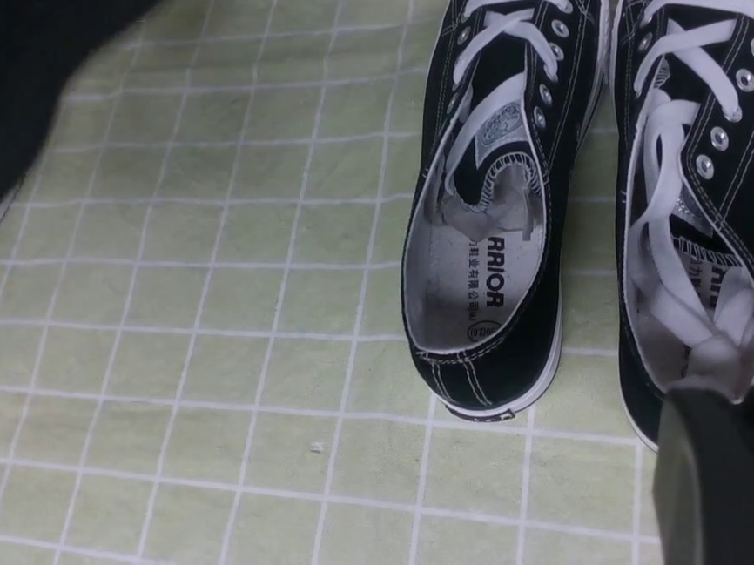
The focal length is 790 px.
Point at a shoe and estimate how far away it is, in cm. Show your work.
Location: (521, 50)
Endpoints: (421, 162), (567, 186)
Span in pixels = √((567 - 421)² + (186 - 162)²) = 148 px
Actual span ≈ 6.4 cm
Depth = focal length × actual span / span in pixels = 790 × 6.4 / 148 = 34.2 cm
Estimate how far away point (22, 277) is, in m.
0.49
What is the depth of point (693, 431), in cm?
9.5
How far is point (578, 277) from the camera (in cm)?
38.5
